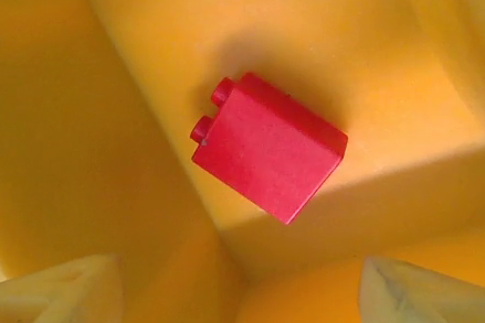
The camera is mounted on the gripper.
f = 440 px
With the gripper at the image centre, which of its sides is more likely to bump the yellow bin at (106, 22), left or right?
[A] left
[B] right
[A] left
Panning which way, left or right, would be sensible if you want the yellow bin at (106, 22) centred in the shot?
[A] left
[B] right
[A] left
